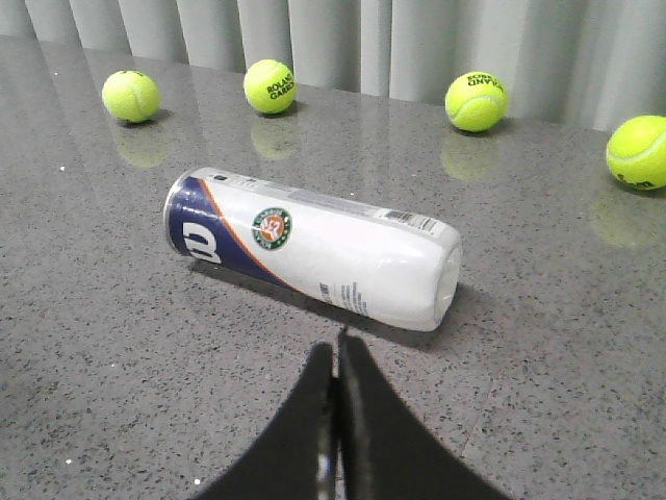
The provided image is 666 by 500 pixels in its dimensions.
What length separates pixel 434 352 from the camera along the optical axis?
0.327 meters

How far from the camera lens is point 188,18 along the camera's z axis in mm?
869

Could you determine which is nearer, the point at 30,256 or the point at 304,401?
the point at 304,401

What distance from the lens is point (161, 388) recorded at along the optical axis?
12.31 inches

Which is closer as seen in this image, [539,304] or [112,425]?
[112,425]

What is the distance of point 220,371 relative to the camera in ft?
1.055

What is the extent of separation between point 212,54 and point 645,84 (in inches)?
25.67

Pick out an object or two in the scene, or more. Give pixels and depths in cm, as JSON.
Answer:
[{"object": "can", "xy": [312, 248], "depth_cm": 31.7}]

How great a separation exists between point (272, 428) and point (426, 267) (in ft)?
0.739

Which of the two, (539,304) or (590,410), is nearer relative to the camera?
(590,410)

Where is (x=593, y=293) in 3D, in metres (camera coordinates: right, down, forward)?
(0.188, 0.039, 0.368)

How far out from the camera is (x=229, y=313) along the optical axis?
0.365 m

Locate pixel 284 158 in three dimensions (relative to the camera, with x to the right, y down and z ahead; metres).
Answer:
(-0.050, -0.089, 0.575)

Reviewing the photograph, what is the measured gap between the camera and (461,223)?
45.1cm

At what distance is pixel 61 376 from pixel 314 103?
1.645 feet

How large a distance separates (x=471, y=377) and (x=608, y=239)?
200 mm

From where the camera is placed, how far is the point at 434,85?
70.0 cm

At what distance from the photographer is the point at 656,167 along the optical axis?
1.492 ft
